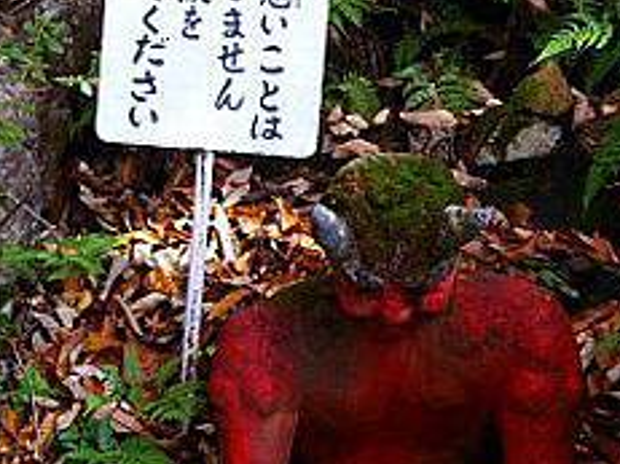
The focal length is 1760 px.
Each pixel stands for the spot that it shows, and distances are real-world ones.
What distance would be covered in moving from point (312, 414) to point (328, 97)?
5.78ft

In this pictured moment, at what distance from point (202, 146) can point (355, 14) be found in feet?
4.05

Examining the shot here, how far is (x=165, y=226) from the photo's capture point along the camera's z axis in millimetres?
5723

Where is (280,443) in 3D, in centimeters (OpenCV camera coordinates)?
(-8, 55, 455)

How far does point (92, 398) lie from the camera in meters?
5.06

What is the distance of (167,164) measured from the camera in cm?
593

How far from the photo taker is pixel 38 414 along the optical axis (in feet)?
16.8

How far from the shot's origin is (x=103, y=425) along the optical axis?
498 cm

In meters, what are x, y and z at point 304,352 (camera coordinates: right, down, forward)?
(-0.01, 0.31, 4.52)

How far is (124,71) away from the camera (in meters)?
4.88

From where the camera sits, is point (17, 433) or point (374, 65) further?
point (374, 65)

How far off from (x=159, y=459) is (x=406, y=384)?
78 cm

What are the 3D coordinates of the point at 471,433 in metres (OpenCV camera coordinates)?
(0.43, 0.54, 4.70)

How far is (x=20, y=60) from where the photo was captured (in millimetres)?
5716

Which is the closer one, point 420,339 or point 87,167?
point 420,339

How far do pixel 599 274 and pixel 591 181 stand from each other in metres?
0.29

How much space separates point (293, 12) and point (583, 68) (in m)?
1.47

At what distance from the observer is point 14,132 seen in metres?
5.23

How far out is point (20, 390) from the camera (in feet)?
16.8

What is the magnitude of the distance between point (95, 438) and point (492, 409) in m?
1.16
